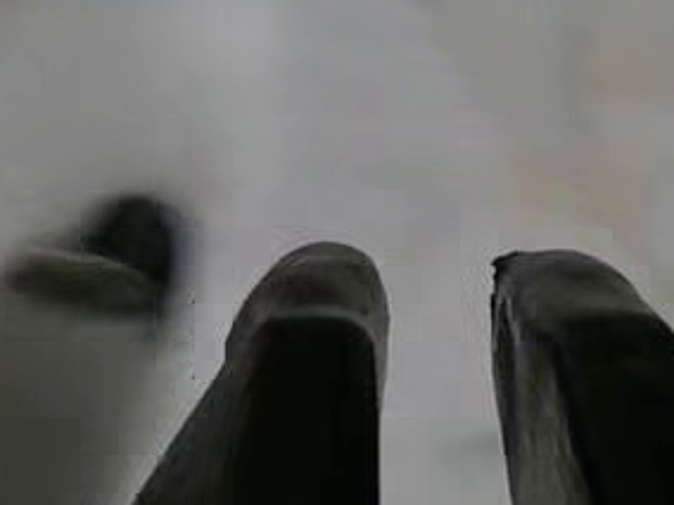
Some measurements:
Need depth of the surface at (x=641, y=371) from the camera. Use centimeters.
6.8 cm
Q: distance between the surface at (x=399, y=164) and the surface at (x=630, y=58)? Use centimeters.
18.7 cm
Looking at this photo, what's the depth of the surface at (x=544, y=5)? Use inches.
25.0 in
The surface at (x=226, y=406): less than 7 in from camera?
yes
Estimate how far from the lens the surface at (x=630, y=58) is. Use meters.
0.664 m
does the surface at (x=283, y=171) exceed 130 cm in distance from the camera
no
